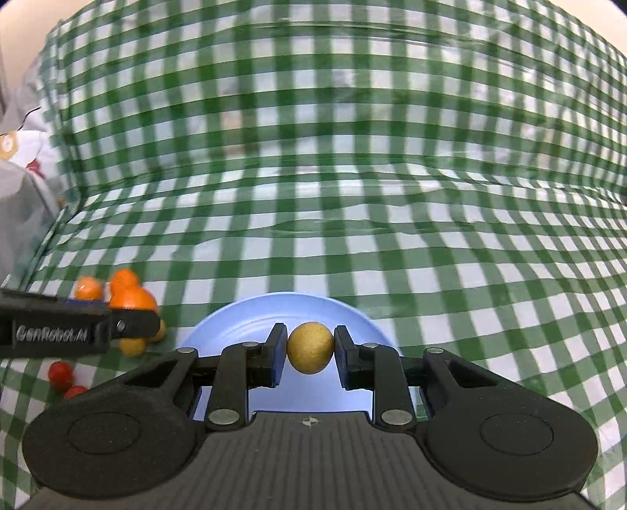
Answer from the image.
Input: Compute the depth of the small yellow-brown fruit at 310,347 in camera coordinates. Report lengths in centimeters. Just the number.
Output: 12.7
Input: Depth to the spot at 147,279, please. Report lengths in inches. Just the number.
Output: 12.6
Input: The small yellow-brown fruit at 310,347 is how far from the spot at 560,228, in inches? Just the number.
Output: 20.0
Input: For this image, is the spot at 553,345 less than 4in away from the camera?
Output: Nope.
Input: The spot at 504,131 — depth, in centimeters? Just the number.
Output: 42.5
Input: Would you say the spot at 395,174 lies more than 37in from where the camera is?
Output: Nope.
